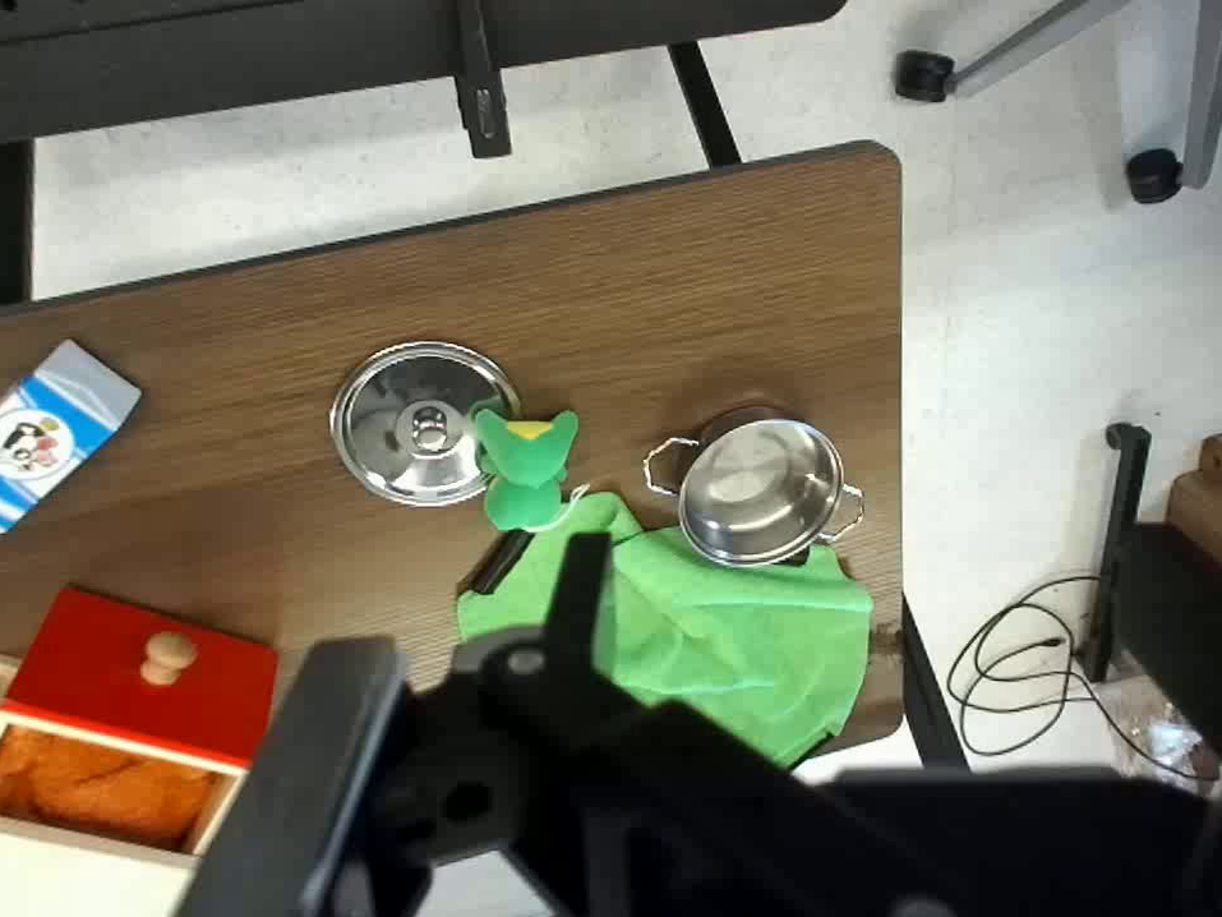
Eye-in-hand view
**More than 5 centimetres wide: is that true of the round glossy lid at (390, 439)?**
yes

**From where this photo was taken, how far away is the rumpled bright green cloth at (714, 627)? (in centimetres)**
The rumpled bright green cloth at (714, 627) sits about 58.8 centimetres away.

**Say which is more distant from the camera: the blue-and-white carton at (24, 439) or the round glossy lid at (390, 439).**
The round glossy lid sits farther back.

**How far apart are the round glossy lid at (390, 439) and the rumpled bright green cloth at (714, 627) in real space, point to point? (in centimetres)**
Around 22.6 centimetres, point to point.

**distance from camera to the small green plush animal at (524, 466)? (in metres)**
The depth is 0.494 metres.

